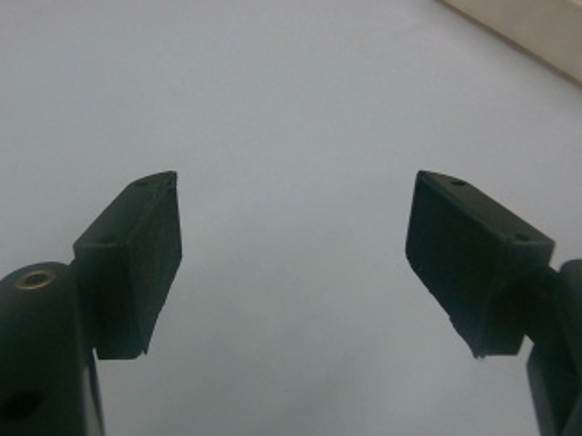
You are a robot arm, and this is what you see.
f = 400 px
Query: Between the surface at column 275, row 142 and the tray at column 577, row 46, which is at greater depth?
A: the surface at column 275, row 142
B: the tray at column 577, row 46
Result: B: the tray at column 577, row 46
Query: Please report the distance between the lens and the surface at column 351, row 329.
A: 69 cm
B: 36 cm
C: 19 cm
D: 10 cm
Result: C: 19 cm
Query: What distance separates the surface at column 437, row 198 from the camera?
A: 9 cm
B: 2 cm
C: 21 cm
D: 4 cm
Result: A: 9 cm
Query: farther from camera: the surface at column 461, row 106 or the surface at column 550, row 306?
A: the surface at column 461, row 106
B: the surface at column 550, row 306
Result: A: the surface at column 461, row 106
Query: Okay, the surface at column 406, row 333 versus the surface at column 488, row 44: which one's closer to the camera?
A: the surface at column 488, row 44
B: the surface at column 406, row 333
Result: B: the surface at column 406, row 333
